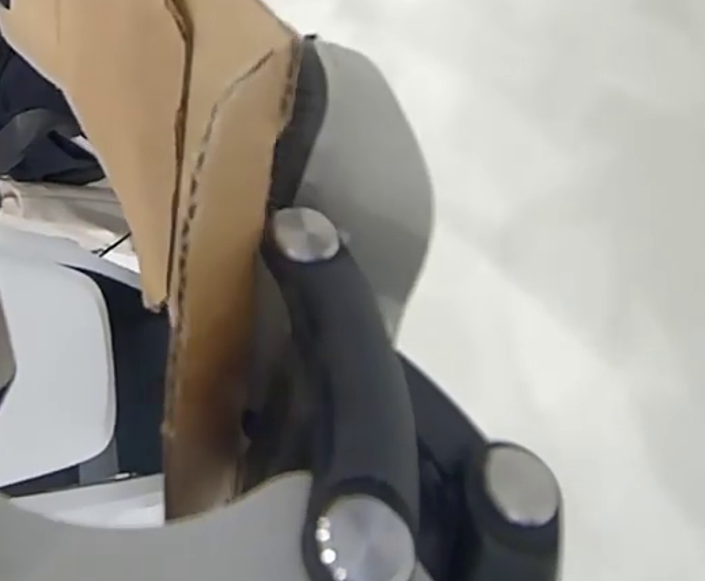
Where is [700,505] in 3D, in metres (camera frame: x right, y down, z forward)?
(0.096, 0.059, 0.235)

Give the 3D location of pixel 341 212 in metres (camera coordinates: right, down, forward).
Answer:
(-0.002, -0.011, 0.096)

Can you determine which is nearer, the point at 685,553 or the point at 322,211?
the point at 322,211

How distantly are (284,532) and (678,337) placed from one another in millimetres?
191

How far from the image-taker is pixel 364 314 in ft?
0.277

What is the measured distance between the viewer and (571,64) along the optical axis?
23.9 centimetres

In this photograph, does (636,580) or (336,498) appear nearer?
(336,498)

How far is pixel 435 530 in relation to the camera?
0.265ft

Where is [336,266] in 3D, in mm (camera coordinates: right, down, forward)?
(-2, -3, 87)

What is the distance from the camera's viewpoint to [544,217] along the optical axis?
0.843 ft

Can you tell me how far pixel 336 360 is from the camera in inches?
3.15

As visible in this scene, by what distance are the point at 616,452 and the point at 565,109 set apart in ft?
0.366

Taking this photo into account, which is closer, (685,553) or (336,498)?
(336,498)

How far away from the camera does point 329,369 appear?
7.9 centimetres

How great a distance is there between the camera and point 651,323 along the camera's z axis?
0.777 feet

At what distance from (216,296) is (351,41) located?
10.06 inches

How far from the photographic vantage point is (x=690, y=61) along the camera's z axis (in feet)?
0.698

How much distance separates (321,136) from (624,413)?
0.183m

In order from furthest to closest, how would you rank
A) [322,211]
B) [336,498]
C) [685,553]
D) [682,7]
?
1. [685,553]
2. [682,7]
3. [322,211]
4. [336,498]

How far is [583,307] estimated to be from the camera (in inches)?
9.93

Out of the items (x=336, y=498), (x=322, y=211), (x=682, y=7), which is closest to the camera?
(x=336, y=498)

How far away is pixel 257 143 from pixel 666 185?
0.175 meters
